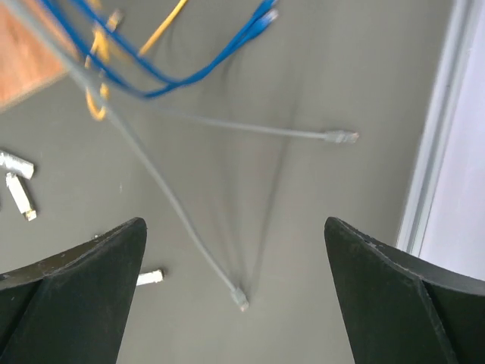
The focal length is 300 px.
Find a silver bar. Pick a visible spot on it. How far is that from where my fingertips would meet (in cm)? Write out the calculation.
Where the fingertips would meet: pixel (234, 224), depth ≈ 14.9 cm
Silver bar: pixel (14, 183), depth ≈ 36.4 cm
Forward = object depth − fingertip depth = 36.4 − 14.9 = 21.5 cm
Right of the fingertips ≈ -27.9 cm
Down from the fingertips ≈ -2.1 cm
Straight-line distance = √(forward² + right² + down²) = √(21.5² + (-27.9)² + (-2.1)²) = 35.3 cm
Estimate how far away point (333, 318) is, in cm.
36.0
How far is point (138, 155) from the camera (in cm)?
36.6
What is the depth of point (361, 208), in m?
0.360
